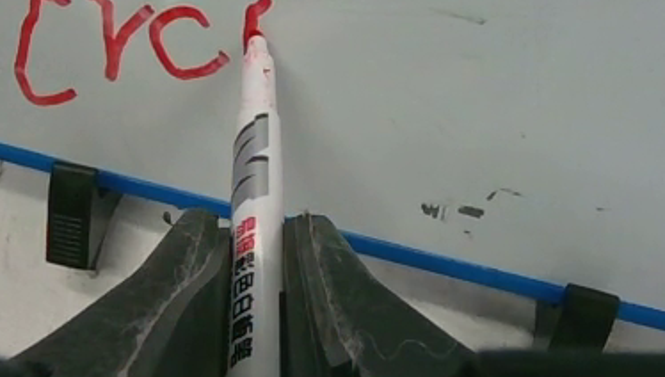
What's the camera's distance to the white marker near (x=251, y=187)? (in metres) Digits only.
0.148
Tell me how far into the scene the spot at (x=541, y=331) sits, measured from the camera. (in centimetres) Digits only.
22.3
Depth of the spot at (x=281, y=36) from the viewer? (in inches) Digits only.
7.4
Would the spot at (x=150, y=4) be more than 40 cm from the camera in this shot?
no
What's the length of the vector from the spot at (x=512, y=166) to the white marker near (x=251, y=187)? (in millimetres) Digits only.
75
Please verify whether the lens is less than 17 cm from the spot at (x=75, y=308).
no
